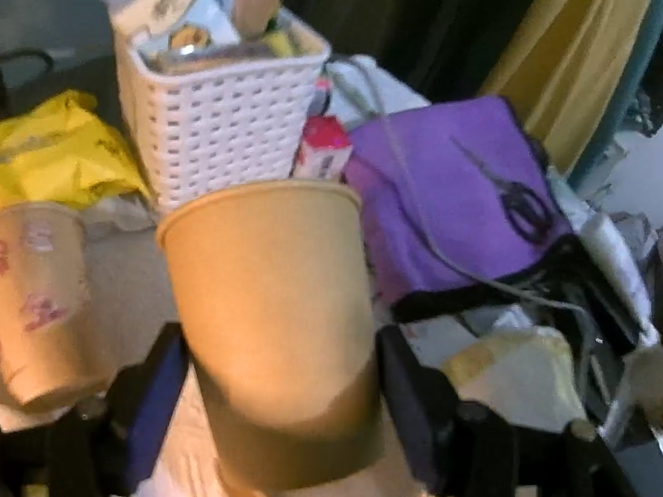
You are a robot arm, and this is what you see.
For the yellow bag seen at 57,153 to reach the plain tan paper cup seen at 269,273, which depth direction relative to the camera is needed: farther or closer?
closer
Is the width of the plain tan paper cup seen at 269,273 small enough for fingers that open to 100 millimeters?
yes
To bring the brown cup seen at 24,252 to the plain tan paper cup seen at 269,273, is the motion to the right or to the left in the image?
right
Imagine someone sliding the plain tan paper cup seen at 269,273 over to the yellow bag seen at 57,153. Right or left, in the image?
left
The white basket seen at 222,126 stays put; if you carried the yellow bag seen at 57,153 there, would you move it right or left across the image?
right
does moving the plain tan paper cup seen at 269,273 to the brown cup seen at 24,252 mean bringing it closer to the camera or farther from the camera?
farther
